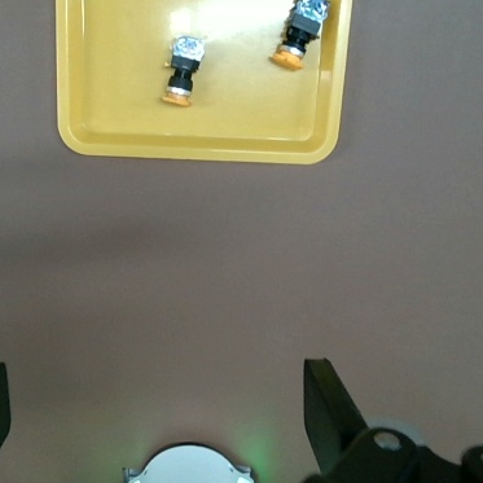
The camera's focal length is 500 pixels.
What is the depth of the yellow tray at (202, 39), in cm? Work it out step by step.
Real span ≈ 32.9 cm
Edges: (57, 34), (346, 45)
Span in the image = √((346 − 57)² + (45 − 34)²) = 289 px
Distance from the camera = focal length × real span / span in the image = 500 × 32.9 / 289 = 56.9 cm
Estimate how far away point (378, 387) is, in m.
0.69
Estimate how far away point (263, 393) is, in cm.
69.7
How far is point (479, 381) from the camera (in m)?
0.68
